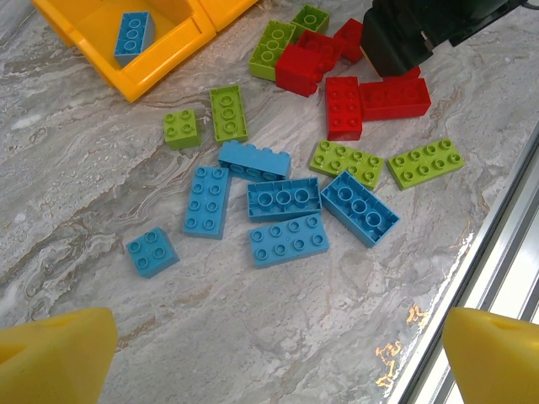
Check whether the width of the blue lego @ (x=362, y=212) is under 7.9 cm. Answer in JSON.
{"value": true}
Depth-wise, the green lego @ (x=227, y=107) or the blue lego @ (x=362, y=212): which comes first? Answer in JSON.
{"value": "blue lego"}
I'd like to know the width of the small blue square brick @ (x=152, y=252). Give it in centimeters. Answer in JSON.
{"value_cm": 3.3}
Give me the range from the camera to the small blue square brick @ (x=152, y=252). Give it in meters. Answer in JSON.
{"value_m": 0.277}
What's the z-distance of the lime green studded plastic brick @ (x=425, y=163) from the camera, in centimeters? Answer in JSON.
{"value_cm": 30.5}
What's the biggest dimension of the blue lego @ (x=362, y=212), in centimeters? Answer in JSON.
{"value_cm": 6.4}
